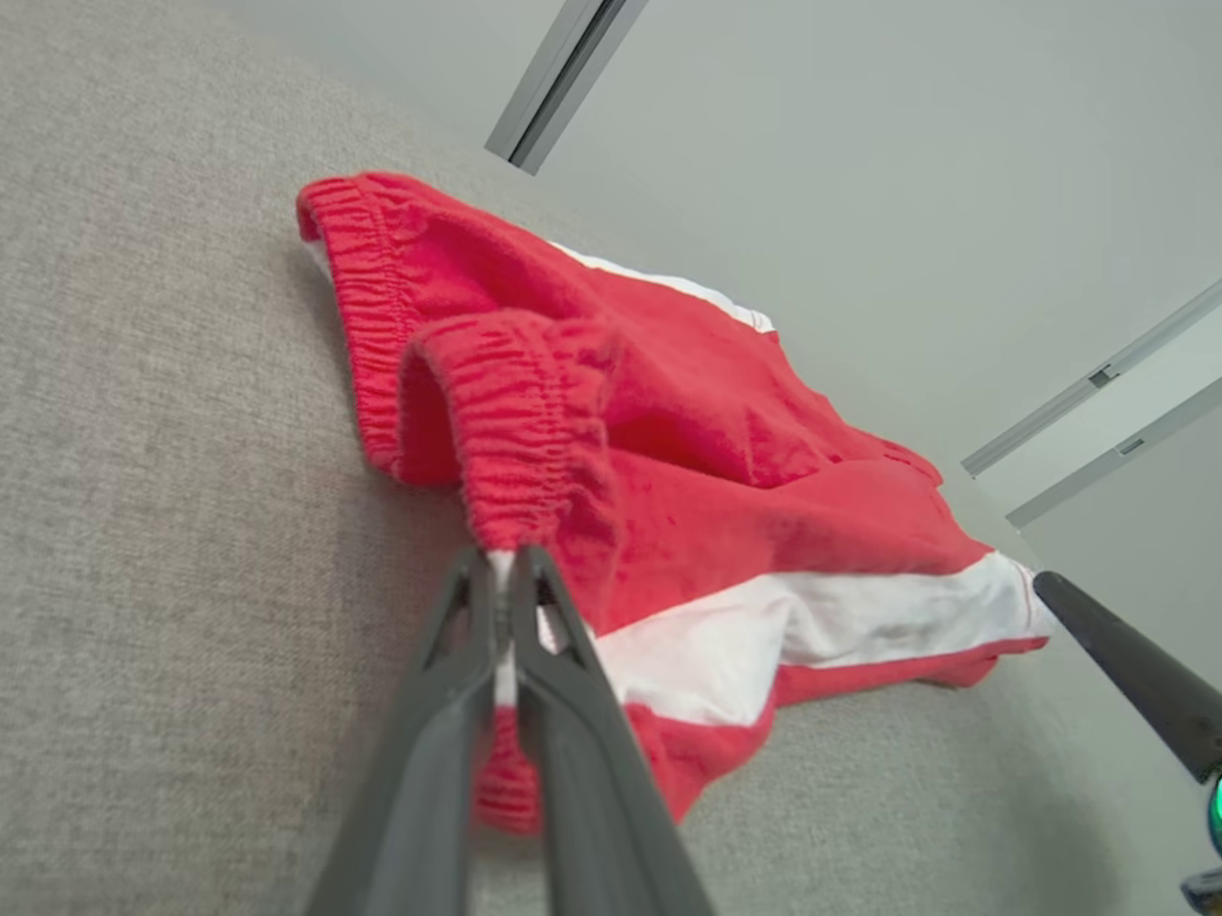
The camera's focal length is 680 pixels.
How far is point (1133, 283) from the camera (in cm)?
92.8
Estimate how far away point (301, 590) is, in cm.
13.1
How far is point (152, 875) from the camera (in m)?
0.095
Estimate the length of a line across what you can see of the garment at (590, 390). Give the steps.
True size ≈ 19.7 cm
Endpoints: (408, 178), (849, 691)
Size in pixels = sqrt((849 - 408)^2 + (691 - 178)^2) = 676 px
